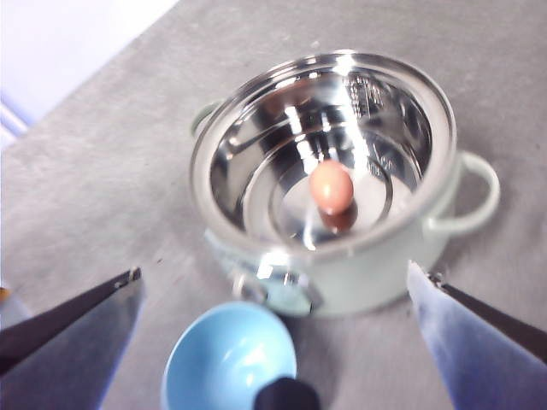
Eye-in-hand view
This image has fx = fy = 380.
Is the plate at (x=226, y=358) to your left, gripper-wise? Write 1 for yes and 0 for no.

1

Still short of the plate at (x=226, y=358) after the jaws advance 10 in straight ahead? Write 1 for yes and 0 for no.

0

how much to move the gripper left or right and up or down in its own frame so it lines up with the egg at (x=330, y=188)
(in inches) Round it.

2 in to the right and 2 in down

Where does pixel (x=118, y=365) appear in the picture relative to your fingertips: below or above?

Below

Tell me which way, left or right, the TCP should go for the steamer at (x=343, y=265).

Right

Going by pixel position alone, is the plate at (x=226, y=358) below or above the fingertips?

Below

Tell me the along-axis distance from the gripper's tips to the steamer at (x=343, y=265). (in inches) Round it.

5 in

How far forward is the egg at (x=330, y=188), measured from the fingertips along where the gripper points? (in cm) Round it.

23 cm

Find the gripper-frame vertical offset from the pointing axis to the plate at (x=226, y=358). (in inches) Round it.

8 in down

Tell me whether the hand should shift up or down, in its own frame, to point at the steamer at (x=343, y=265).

Down

